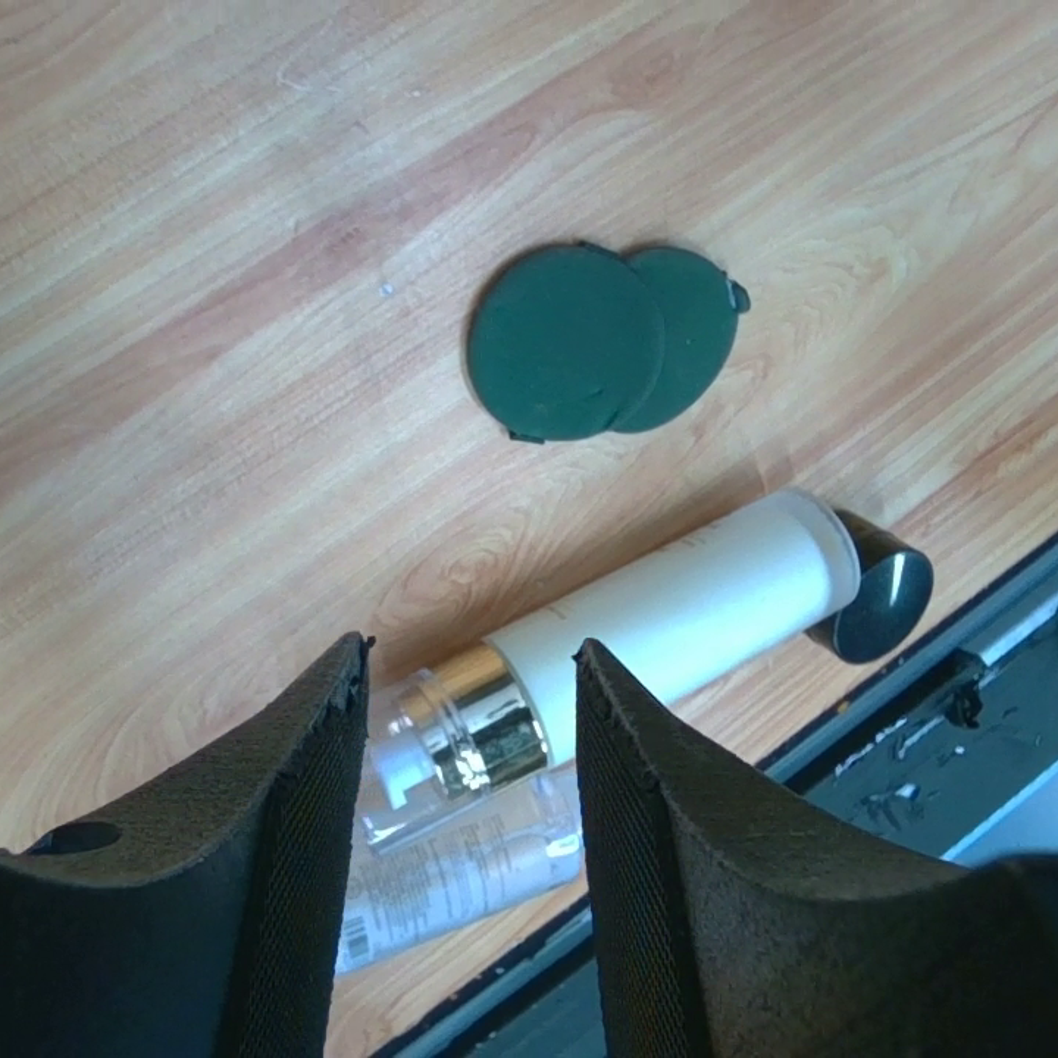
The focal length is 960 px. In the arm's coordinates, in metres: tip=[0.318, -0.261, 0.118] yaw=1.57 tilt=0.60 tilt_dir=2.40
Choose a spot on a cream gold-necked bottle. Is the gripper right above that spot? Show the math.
Cream gold-necked bottle: at (691, 617)
Going straight down, the gripper lands at: (292, 445)
Offset right in the image ≈ 0.105 m
Offset up in the image ≈ -0.057 m
Image right, in the arm's axes = (cos(yaw), sin(yaw)) = (cos(1.57), sin(1.57)) = (0.001, 1.000)
Image up, in the arm's axes = (-sin(yaw), cos(yaw)) = (-1.000, 0.001)
Move = offset right × image right + offset up × image up = 0.105 × (0.001, 1.000) + (-0.057) × (-1.000, 0.001) = (0.057, 0.105) m
Target = tip + move = (0.318, -0.261) + (0.057, 0.105) = (0.375, -0.156) m
Distance to move = √(0.057² + 0.105²) = 0.119 m
Lined up (within 0.02 m)? 0.119 ≥ 0.02, so no
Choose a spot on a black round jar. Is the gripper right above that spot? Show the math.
Black round jar: at (873, 600)
Going straight down, the gripper lands at: (292, 445)
Offset right in the image ≈ 0.185 m
Offset up in the image ≈ -0.072 m
Image right, in the arm's axes = (cos(yaw), sin(yaw)) = (cos(1.57), sin(1.57)) = (0.001, 1.000)
Image up, in the arm's axes = (-sin(yaw), cos(yaw)) = (-1.000, 0.001)
Move = offset right × image right + offset up × image up = 0.185 × (0.001, 1.000) + (-0.072) × (-1.000, 0.001) = (0.072, 0.185) m
Target = tip + move = (0.318, -0.261) + (0.072, 0.185) = (0.390, -0.076) m
Distance to move = √(0.072² + 0.185²) = 0.199 m
Lined up (within 0.02 m)? 0.199 ≥ 0.02, so no
